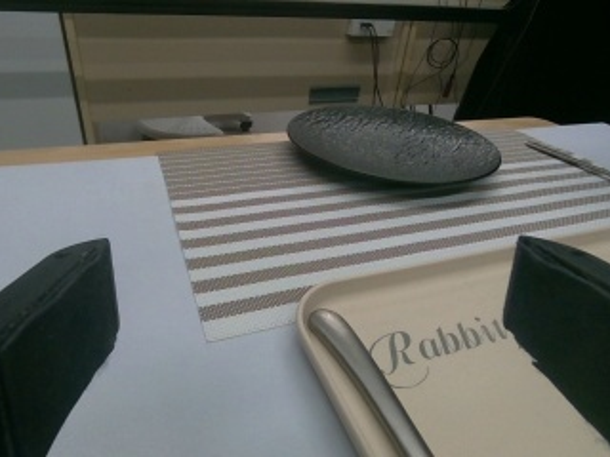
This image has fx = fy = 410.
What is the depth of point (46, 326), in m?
0.065
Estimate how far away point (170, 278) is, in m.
0.247
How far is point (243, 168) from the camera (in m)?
0.387
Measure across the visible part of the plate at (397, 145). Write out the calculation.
Real size: about 20.0 cm
Opposite edges: (290, 123), (498, 165)
Size in the image = sqrt((498 - 290)^2 + (165 - 123)^2) = 212 px
